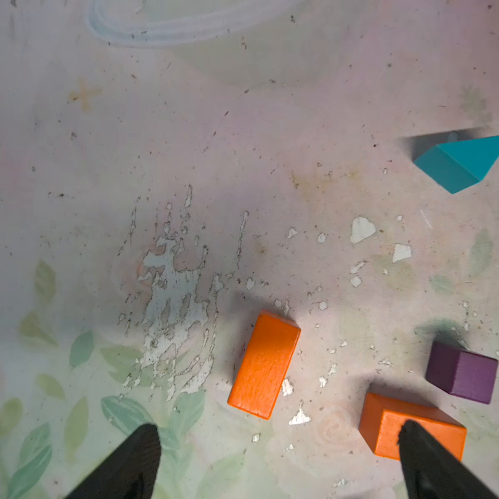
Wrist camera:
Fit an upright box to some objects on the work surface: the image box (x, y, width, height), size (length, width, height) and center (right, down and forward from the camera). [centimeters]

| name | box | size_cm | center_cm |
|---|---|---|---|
| purple cube | [425, 341, 73, 63] | [3.3, 2.8, 2.8] | [14.6, 7.9, 18.0] |

